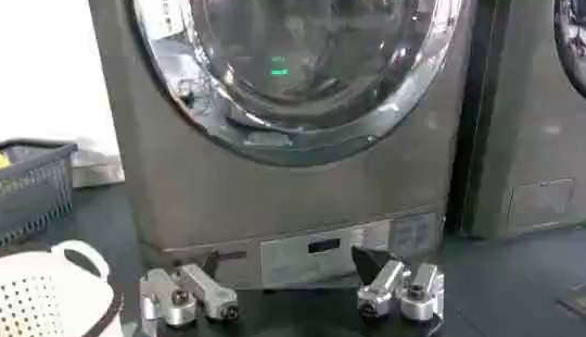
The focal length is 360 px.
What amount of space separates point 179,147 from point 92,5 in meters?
0.25

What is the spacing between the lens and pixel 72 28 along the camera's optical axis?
1.16m

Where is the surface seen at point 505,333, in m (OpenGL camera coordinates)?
(0.364, -0.283, -0.636)

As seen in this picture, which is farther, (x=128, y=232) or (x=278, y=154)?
(x=128, y=232)

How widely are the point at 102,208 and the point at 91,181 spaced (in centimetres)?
24.3

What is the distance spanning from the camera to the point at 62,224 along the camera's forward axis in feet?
3.57

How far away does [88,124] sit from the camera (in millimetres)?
1283

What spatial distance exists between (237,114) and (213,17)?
0.518 feet

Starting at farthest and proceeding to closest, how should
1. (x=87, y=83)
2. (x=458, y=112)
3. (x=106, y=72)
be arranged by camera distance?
(x=87, y=83)
(x=458, y=112)
(x=106, y=72)

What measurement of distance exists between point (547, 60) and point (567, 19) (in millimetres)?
79

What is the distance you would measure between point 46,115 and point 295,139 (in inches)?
42.30

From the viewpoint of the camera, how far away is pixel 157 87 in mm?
563

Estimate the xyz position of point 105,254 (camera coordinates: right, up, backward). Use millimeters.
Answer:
(-490, -226, -902)

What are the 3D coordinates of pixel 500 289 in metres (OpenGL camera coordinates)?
(0.415, -0.243, -0.740)

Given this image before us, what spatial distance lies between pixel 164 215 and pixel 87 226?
58.0 cm

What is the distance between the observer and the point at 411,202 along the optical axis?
80.3 centimetres

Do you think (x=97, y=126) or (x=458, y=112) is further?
(x=97, y=126)

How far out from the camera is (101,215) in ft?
3.69

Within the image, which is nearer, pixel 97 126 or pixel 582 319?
pixel 582 319

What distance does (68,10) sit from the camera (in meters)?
1.14

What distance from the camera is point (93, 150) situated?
1.32m

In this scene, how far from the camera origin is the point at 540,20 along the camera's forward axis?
0.73 m

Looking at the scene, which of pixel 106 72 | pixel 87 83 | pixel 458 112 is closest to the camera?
pixel 106 72
